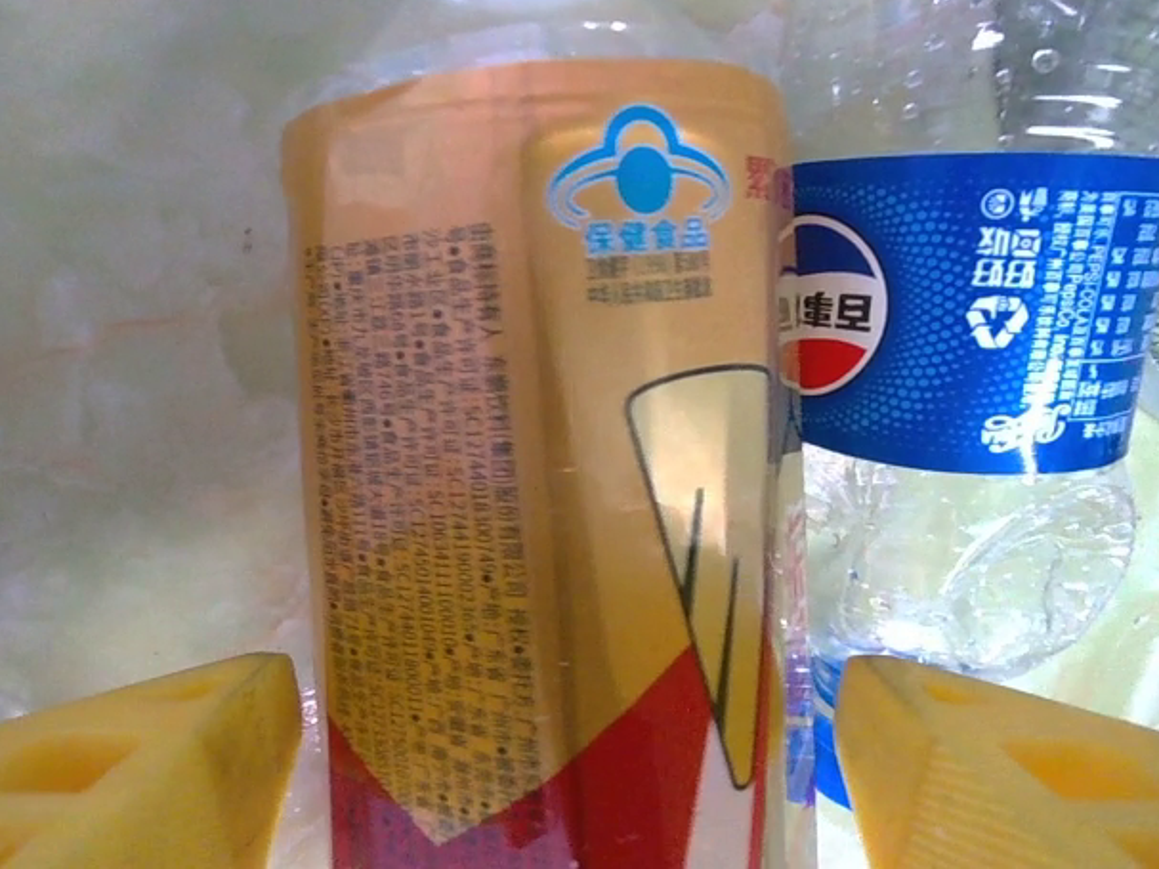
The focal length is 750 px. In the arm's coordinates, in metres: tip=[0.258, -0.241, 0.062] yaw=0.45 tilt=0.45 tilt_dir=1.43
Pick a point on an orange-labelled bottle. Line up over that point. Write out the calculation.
Orange-labelled bottle: at (541, 432)
Where the gripper would land: (566, 644)
Error right in the picture: about -0.007 m
Error up in the picture: about 0.031 m
Picture right, in the arm's axes = (cos(yaw), sin(yaw)) = (cos(0.45), sin(0.45)) = (0.900, 0.435)
Picture up, in the arm's axes = (-sin(yaw), cos(yaw)) = (-0.435, 0.900)
Move = error right * picture right + error up * picture up = -0.007 * (0.900, 0.435) + 0.031 * (-0.435, 0.900) = (-0.020, 0.025) m
Goal = tip + move = (0.258, -0.241) + (-0.020, 0.025) = (0.238, -0.216) m
Distance to move = sqrt((-0.020)^2 + 0.025^2) = 0.032 m
Lined up before moving (within 0.02 m)? 0.032 >= 0.02, so no
